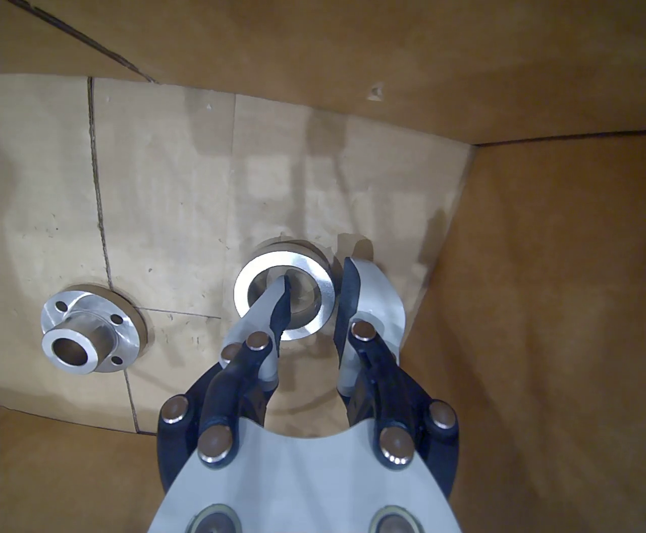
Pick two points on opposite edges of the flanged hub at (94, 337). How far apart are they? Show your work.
Actual size: about 4.7 cm
Edge pixels: (93, 285), (95, 372)
Size in the image = sqrt((95 - 93)^2 + (372 - 285)^2) = 87 px
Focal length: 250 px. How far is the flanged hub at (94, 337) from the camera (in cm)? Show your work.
Depth = focal length * actual size / size in the image = 250 * 4.7 / 87 = 13.5 cm
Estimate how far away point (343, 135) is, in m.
0.11
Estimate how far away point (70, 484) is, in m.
0.15
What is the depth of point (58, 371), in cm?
15.2
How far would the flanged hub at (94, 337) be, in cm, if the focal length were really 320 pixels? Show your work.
Depth = focal length * actual size / size in the image = 320 * 4.7 / 87 = 17.3 cm
